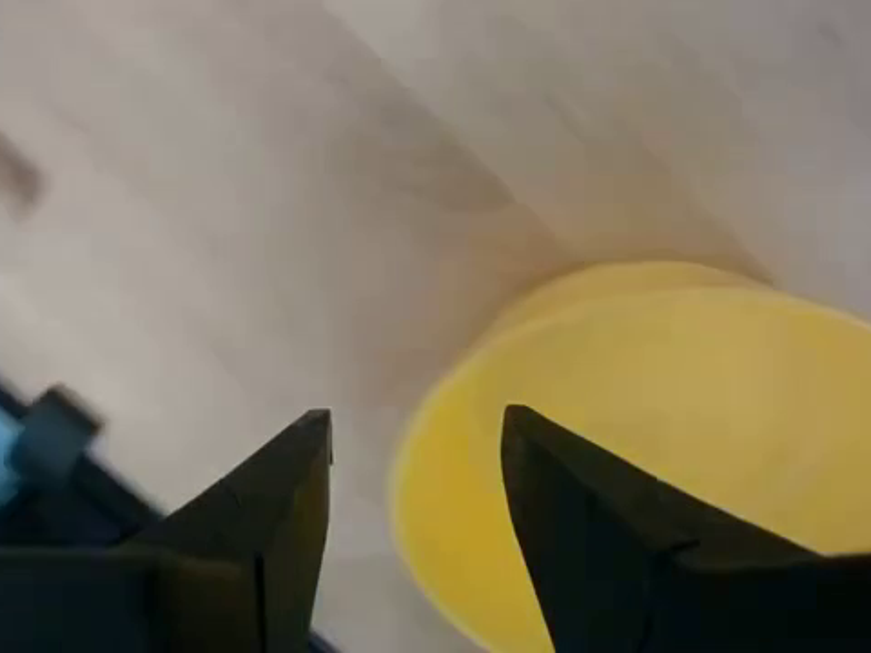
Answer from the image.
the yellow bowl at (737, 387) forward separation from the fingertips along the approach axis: 43 mm
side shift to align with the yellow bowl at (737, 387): 91 mm right
